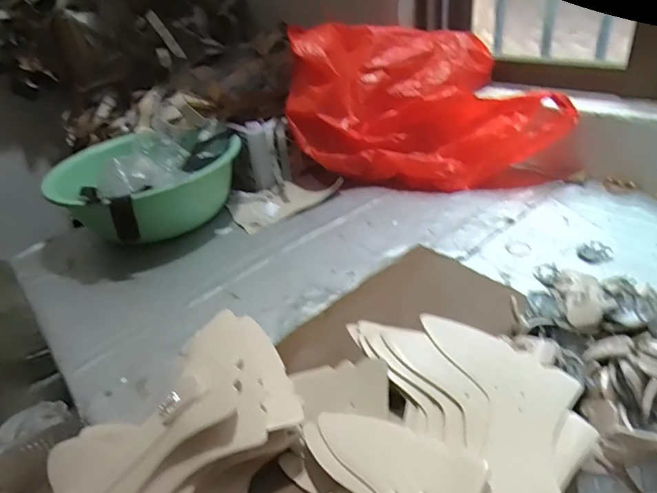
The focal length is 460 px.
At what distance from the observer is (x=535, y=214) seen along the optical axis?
69.6cm

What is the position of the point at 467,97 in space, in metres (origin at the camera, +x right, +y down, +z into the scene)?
(0.242, -0.260, 0.800)

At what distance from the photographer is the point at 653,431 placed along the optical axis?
13.95 inches

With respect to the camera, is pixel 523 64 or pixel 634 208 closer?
pixel 634 208

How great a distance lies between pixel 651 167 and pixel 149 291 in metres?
0.77

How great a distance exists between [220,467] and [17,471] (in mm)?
1009

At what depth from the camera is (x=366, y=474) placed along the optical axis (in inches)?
13.89

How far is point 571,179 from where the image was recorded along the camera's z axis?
0.76 m

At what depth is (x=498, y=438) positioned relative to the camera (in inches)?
14.08

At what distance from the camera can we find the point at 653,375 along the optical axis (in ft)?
1.22

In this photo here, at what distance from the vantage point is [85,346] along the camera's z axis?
1.827 ft

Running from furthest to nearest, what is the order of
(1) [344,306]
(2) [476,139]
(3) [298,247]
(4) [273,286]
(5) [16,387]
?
(5) [16,387], (2) [476,139], (3) [298,247], (4) [273,286], (1) [344,306]

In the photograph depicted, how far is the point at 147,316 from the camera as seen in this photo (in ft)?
1.96

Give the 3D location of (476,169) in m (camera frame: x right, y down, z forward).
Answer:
(0.253, -0.133, 0.786)

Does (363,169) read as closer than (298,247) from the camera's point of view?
No

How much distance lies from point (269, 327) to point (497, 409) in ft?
0.93

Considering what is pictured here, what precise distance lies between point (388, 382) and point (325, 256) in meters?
0.28

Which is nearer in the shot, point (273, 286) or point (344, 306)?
point (344, 306)

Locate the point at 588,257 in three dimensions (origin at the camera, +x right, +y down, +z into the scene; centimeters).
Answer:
(33.6, 1.4, 59.3)

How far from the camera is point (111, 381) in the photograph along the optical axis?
1.662 feet

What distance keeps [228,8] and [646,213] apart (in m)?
1.11

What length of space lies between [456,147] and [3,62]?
1.23 m

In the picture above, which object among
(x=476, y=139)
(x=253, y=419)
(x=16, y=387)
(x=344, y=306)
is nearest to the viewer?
(x=253, y=419)
